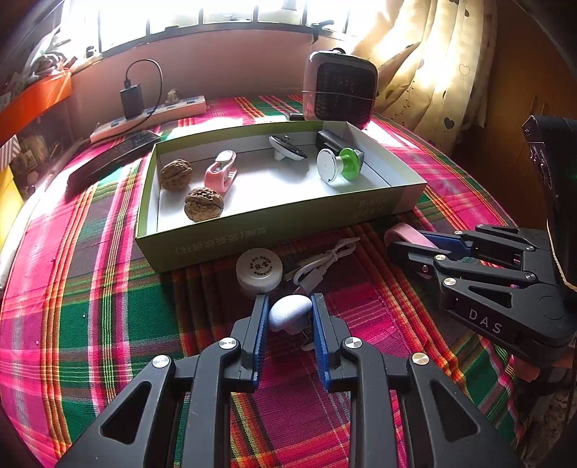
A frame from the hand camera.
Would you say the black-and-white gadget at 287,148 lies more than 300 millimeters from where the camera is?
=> nope
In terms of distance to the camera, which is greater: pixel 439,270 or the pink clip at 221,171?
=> the pink clip at 221,171
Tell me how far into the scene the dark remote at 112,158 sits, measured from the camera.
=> 9 inches
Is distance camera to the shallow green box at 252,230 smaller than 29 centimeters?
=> yep
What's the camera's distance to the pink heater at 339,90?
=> 11 inches
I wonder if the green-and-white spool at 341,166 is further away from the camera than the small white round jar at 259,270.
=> yep
